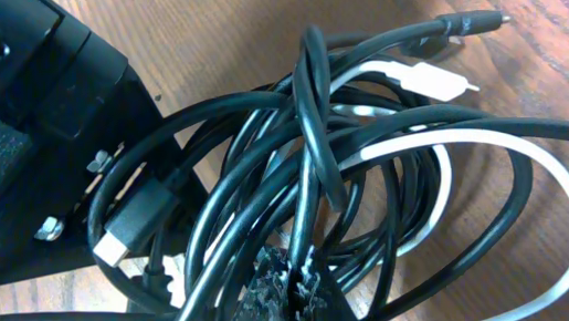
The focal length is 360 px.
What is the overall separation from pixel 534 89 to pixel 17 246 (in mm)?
195

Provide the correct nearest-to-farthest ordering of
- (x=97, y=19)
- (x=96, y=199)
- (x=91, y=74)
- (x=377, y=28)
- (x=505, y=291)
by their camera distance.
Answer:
(x=91, y=74) < (x=96, y=199) < (x=505, y=291) < (x=377, y=28) < (x=97, y=19)

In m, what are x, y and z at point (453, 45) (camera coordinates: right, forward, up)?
(0.082, 0.172, 0.055)

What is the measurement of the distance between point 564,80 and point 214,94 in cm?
16.8

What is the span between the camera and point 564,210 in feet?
0.463

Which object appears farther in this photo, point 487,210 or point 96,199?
point 487,210

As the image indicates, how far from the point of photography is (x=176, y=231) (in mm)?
124

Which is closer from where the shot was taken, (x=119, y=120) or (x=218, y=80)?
(x=119, y=120)

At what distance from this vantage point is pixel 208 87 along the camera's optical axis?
205 mm

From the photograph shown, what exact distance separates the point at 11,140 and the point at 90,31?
25 mm

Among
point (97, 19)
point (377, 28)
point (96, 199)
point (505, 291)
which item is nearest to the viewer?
point (96, 199)

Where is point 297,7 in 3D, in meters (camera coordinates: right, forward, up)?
(0.008, 0.203, 0.087)

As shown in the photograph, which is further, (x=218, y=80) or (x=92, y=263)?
(x=218, y=80)

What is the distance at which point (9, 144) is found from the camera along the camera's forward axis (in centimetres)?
6.3

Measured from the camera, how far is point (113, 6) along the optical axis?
24.7 cm

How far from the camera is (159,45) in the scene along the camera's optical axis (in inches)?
8.84

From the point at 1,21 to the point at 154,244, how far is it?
8.1 cm

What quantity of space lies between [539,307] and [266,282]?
0.117 meters

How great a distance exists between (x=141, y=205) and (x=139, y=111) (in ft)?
0.095

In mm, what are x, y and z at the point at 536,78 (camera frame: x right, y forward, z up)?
(112, 157, 37)

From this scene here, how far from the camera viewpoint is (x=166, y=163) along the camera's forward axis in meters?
0.109

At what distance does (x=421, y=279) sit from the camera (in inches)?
5.89

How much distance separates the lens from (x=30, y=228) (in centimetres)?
8.6
